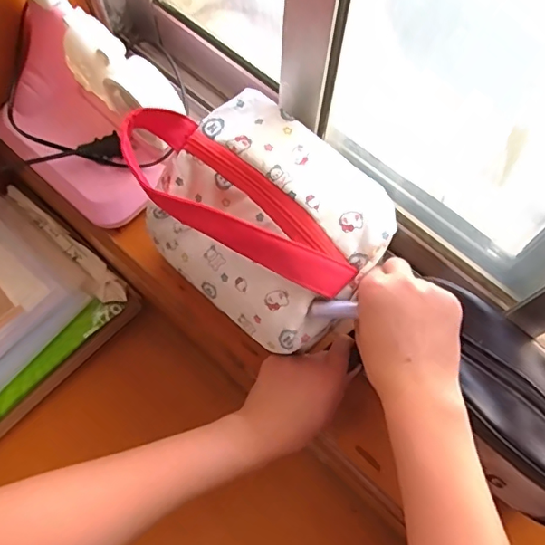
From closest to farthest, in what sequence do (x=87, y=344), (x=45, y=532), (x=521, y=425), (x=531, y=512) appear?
1. (x=45, y=532)
2. (x=521, y=425)
3. (x=531, y=512)
4. (x=87, y=344)

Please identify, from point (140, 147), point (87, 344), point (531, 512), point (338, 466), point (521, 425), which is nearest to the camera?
point (521, 425)

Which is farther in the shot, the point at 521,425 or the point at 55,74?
the point at 55,74

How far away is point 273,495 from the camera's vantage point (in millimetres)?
581

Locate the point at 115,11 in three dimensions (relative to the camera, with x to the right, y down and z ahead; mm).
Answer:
(-186, -310, 619)

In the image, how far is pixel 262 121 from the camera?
0.435m

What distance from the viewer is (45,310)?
59.8 centimetres

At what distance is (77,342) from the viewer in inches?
23.35

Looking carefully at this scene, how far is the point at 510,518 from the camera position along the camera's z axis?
481 mm

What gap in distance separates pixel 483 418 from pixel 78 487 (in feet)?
0.966

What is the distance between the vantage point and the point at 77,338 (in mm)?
592

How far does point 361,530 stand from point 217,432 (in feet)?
0.822

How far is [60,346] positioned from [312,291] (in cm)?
33.7

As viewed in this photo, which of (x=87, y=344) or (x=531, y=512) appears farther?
(x=87, y=344)

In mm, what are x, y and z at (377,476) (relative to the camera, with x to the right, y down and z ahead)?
(97, 190, 469)

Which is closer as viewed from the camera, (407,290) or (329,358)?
(407,290)

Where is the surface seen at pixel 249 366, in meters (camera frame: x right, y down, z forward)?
(-0.023, 0.096, 0.523)

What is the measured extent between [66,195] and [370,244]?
32.3cm

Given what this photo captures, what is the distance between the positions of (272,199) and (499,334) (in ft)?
0.691

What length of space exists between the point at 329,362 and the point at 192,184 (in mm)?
196

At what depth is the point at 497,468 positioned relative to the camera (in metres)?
0.412

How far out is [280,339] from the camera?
419 mm

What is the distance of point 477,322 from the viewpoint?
40.8cm
